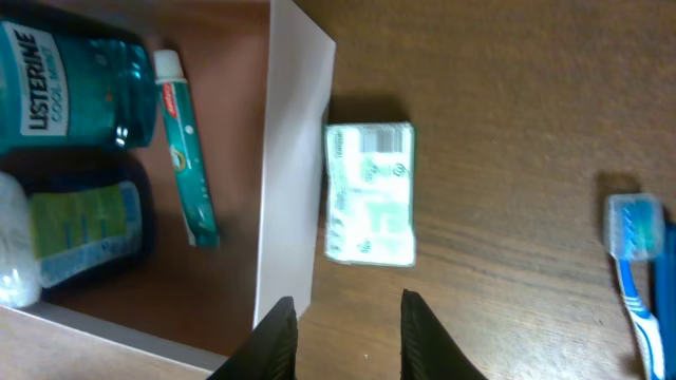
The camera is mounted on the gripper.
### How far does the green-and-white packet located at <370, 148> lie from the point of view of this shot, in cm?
~20.3 centimeters

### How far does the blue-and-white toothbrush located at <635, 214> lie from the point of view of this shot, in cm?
~18.8 centimeters

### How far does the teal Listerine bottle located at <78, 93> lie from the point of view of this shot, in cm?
~20.9 centimeters

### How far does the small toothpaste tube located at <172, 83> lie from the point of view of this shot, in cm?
~24.8 centimeters

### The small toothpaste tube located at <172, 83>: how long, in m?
~0.150 meters

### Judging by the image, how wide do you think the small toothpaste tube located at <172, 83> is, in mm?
~21 millimeters

